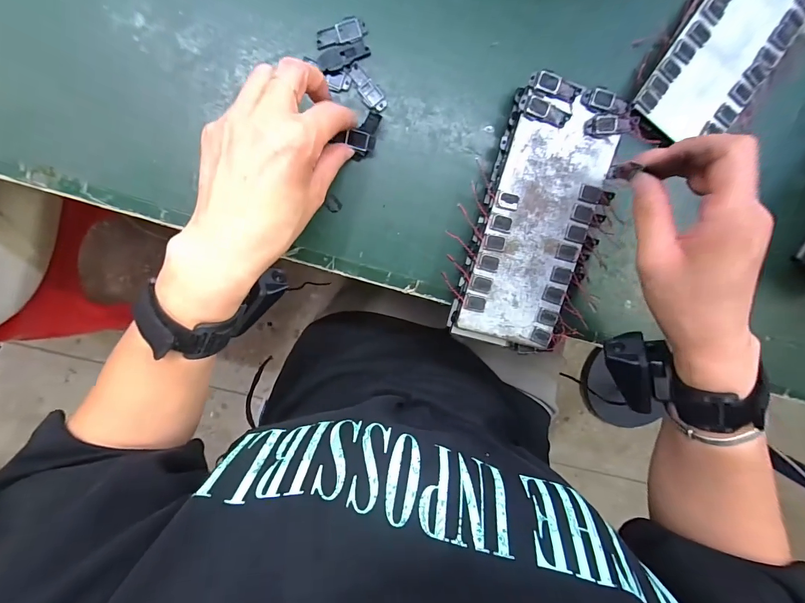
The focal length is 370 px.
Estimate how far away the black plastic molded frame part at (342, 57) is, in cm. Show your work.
Edges: (317, 66), (368, 47)
Actual span ~ 4.2 cm
Span in pixels = sqrt((368 - 317)**2 + (66 - 47)**2) = 54 px
Depth = focal length * actual span / span in pixels = 370 * 4.2 / 54 = 28.8 cm
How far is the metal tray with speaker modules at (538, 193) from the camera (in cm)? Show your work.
Edges: (579, 85), (496, 344)
Actual span ~ 21.6 cm
Span in pixels = sqrt((579 - 496)**2 + (344 - 85)**2) = 272 px
Depth = focal length * actual span / span in pixels = 370 * 21.6 / 272 = 29.4 cm
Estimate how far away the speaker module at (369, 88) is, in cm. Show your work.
Edges: (348, 69), (385, 108)
Actual span ~ 4.2 cm
Span in pixels = sqrt((385 - 348)**2 + (108 - 69)**2) = 54 px
Depth = focal length * actual span / span in pixels = 370 * 4.2 / 54 = 28.8 cm
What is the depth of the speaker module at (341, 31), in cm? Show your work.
Edges: (316, 43), (364, 24)
Actual span ~ 3.9 cm
Span in pixels = sqrt((364 - 316)**2 + (43 - 24)**2) = 52 px
Depth = focal length * actual span / span in pixels = 370 * 3.9 / 52 = 27.8 cm
